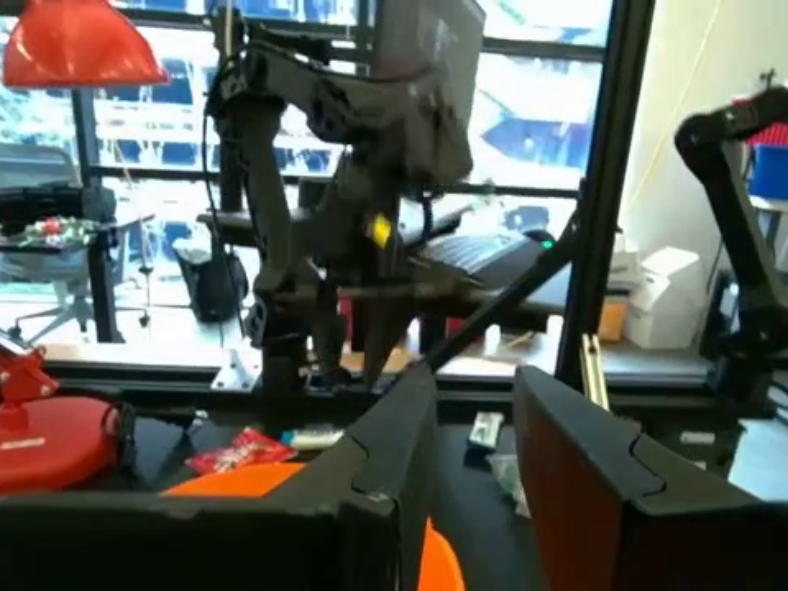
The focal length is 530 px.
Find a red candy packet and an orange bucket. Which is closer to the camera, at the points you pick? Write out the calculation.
Red candy packet: pixel (251, 448), depth ~ 54.6 cm
Orange bucket: pixel (248, 481), depth ~ 30.5 cm
Compare the depths: 30.5 < 54.6
Closer to the camera: orange bucket
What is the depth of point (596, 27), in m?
3.08
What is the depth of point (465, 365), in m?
0.78
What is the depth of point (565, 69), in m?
3.21
